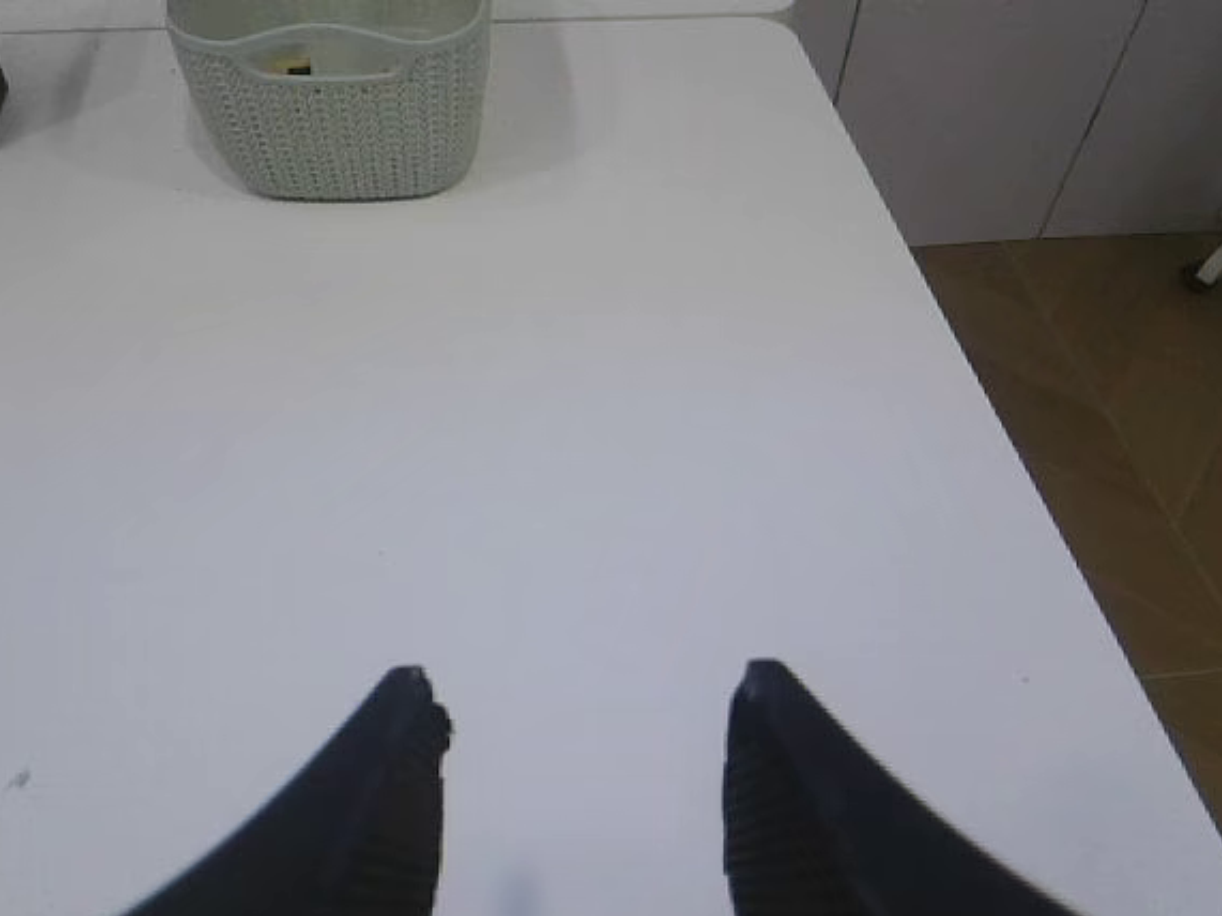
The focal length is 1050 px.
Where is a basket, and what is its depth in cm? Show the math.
Pixel: (334, 105)
Edges: (191, 101), (482, 101)
Span in pixels = 482 - 191 = 291 px
Physical span ≈ 14.0 cm
Distance from the camera = focal length · physical span / span in pixels = 1050 · 14.0 / 291 = 50.5 cm
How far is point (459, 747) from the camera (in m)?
0.356
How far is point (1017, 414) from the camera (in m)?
1.541
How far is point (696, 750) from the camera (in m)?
0.359
